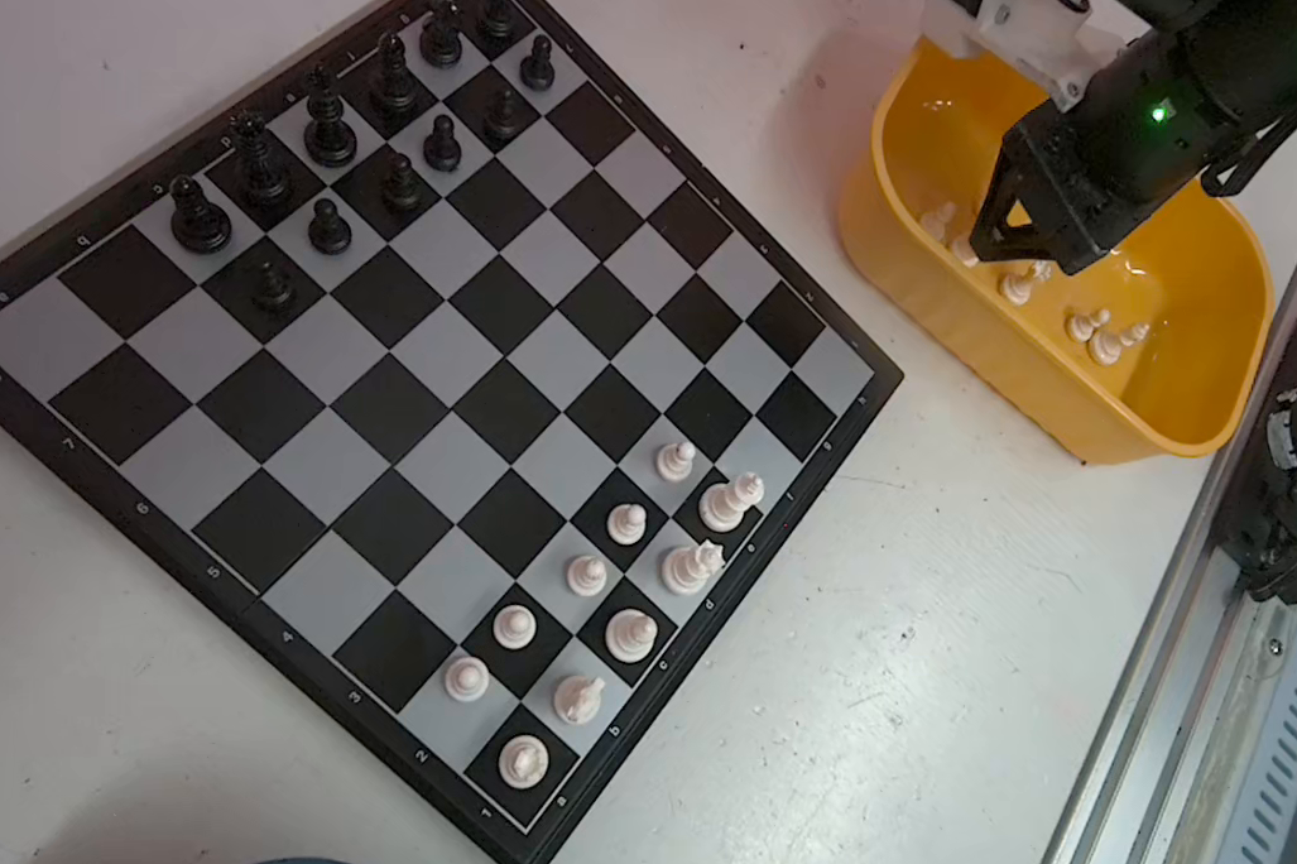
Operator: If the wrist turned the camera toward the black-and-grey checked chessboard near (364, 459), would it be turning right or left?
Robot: left
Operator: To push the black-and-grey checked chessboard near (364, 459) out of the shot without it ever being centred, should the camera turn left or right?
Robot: right
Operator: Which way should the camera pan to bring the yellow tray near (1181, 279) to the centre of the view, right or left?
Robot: right
